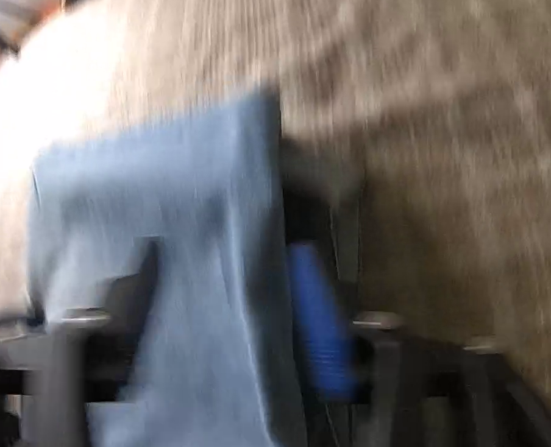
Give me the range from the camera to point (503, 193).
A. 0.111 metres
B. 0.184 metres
B

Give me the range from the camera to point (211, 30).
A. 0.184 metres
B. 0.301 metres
B

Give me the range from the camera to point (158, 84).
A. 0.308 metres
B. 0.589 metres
A

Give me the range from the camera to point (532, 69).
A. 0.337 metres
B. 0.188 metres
B

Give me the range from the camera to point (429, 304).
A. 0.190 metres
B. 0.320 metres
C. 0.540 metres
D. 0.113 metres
A

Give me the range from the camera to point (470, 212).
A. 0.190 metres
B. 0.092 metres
A

